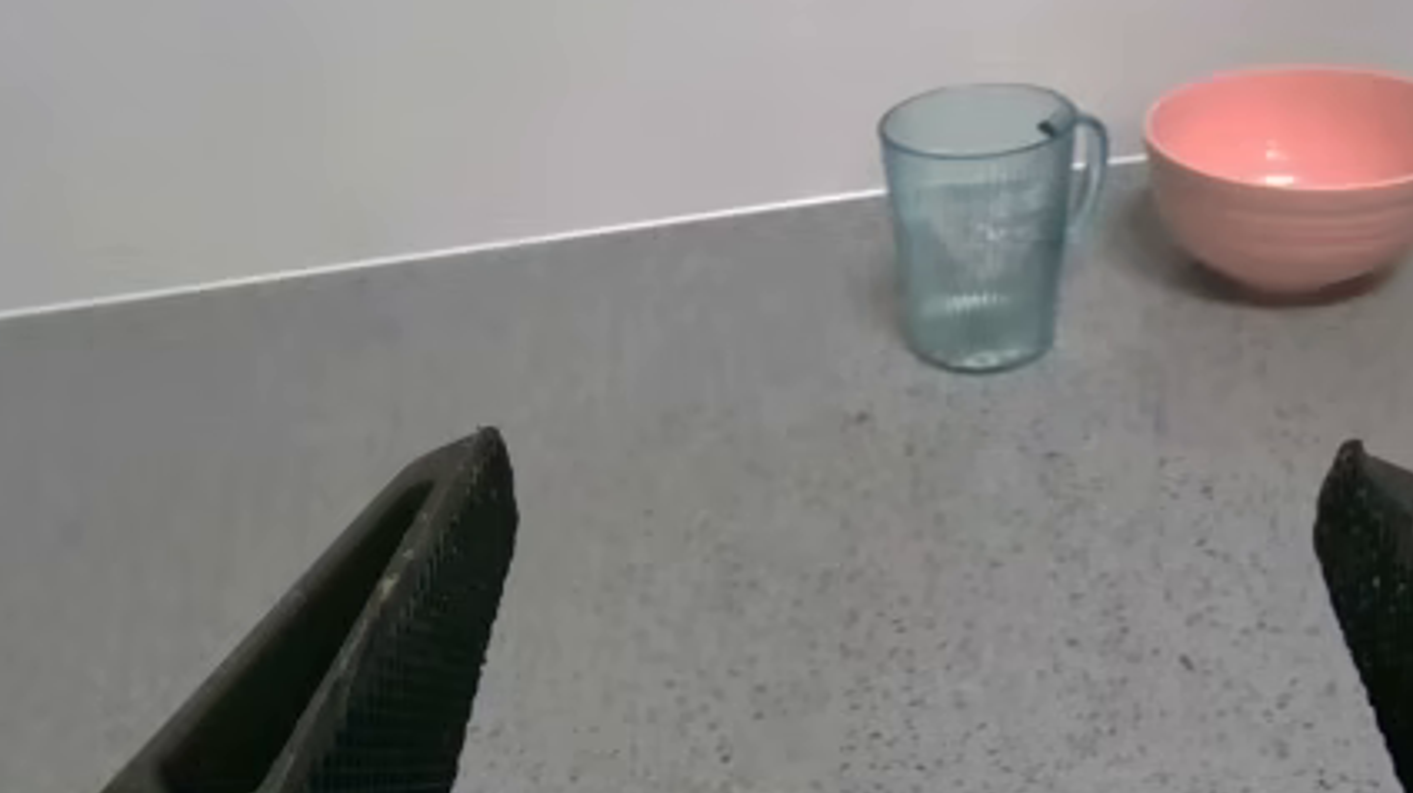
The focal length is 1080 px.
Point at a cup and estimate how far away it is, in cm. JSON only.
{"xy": [991, 218], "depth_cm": 44.7}
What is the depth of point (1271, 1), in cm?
61.0
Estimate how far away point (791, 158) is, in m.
0.66
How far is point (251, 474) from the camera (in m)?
0.51
